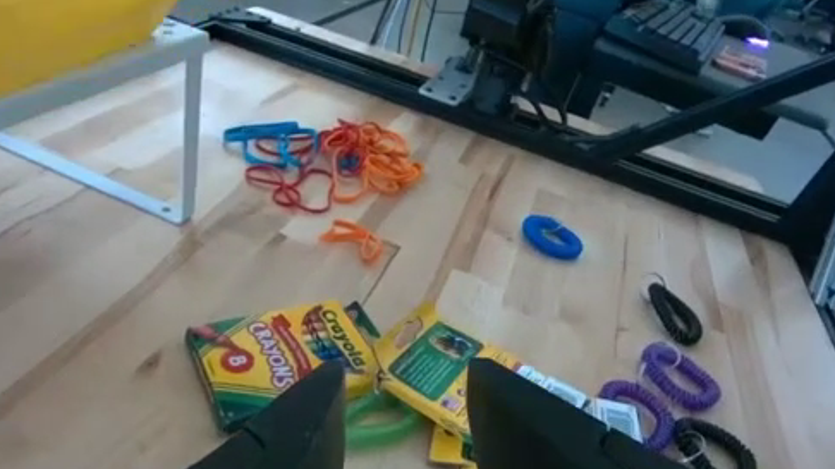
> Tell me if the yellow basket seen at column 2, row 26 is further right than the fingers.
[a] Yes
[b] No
b
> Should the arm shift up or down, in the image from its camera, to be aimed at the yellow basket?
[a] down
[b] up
b
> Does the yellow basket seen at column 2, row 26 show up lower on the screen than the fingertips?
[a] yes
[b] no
b
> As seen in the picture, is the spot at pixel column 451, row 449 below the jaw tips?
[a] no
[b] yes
b
